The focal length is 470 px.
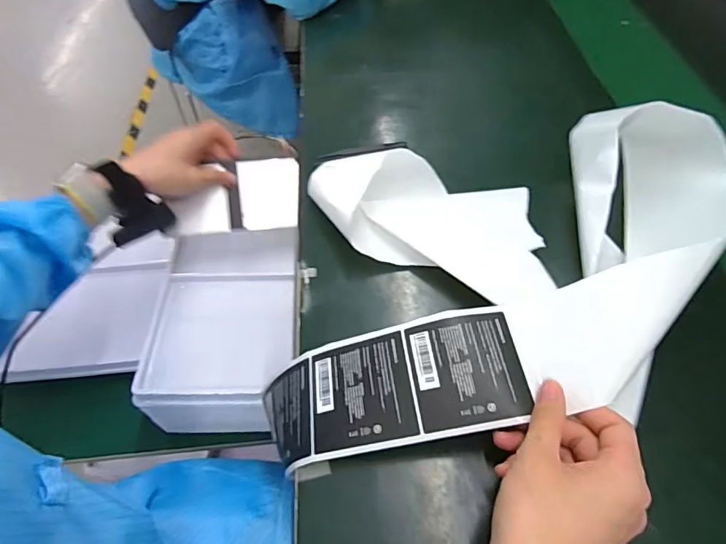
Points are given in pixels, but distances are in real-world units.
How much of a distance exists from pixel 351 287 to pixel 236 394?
0.613 feet

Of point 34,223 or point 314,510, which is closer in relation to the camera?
point 314,510

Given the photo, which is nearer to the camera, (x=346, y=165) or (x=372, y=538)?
(x=372, y=538)

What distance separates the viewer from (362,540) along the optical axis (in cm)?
31.8

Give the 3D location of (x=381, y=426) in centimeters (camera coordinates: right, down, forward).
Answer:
(1.4, 11.1, 33.5)

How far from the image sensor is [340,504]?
0.332 metres

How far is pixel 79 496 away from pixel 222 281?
336mm

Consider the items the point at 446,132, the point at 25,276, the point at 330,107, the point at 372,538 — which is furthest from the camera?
the point at 330,107

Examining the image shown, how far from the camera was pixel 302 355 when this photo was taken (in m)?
0.392

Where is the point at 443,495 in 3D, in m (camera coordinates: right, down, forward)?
(0.057, 0.158, 0.330)

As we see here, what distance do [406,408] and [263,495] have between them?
0.636 ft

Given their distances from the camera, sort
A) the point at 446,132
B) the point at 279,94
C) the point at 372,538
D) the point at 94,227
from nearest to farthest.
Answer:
the point at 372,538
the point at 94,227
the point at 446,132
the point at 279,94

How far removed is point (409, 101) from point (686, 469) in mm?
490

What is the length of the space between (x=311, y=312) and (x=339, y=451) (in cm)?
13.1

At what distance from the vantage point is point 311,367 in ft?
1.249

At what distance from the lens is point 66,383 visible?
0.614m

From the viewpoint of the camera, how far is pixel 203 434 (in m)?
0.590

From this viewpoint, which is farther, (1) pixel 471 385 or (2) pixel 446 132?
(2) pixel 446 132

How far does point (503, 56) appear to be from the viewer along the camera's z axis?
2.097 feet

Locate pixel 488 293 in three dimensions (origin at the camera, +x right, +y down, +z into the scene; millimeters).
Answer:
(107, 18, 399)

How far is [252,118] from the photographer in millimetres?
1142

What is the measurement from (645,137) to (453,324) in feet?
1.009

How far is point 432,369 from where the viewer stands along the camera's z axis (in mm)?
343
